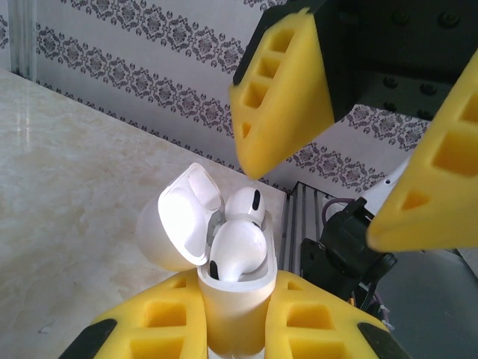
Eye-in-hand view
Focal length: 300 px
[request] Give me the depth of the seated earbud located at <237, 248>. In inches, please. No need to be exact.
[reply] I'd estimate 3in.
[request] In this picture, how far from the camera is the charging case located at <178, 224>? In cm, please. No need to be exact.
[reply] Its depth is about 7cm.
